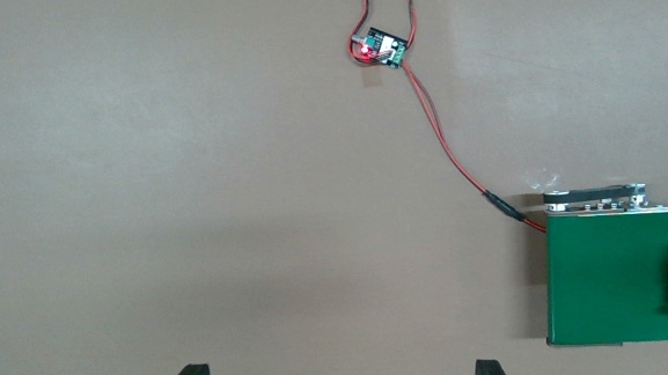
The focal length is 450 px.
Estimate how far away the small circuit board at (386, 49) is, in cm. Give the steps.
Physical span ≈ 5.4 cm
Opposite edges: (360, 40), (402, 56)
Span in pixels = √((402 - 360)² + (56 - 40)²) = 45 px
Depth = focal length · physical span / span in pixels = 450 · 5.4 / 45 = 54.0 cm
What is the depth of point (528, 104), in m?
0.543
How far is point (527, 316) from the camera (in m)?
0.579
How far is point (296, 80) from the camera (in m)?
0.556
